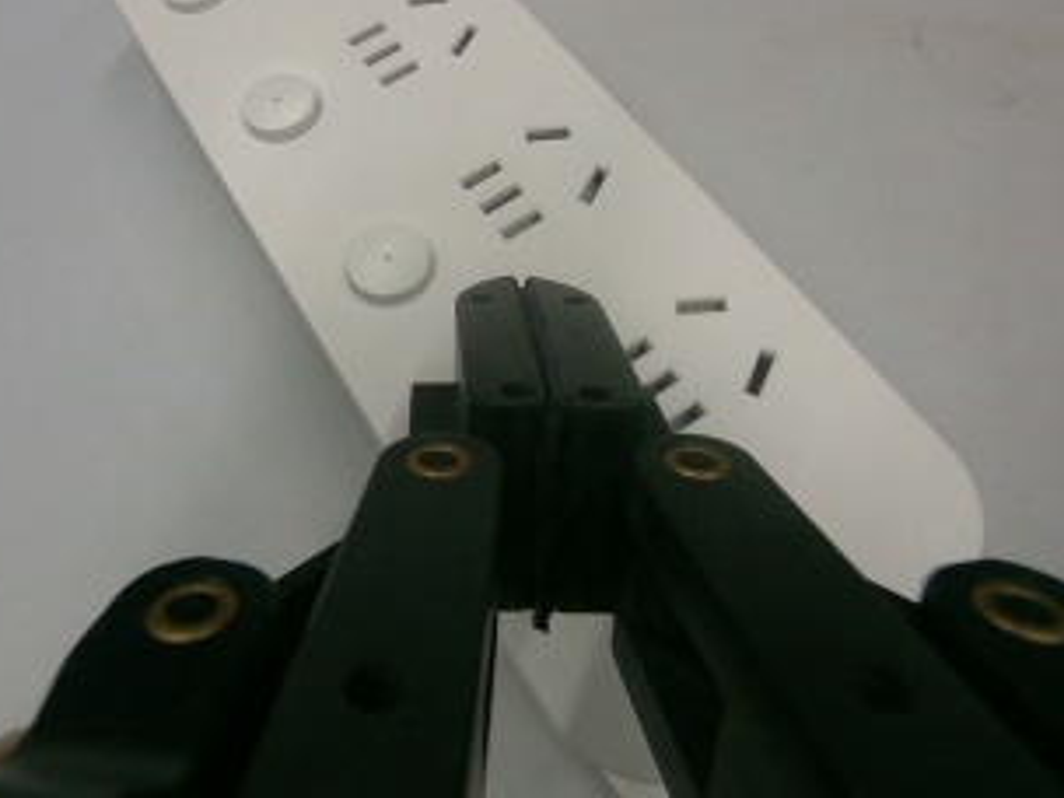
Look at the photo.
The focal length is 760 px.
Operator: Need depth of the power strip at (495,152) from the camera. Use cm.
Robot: 13.3 cm
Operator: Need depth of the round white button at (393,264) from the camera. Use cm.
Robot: 12.6 cm
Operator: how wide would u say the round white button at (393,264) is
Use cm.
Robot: 1.5 cm
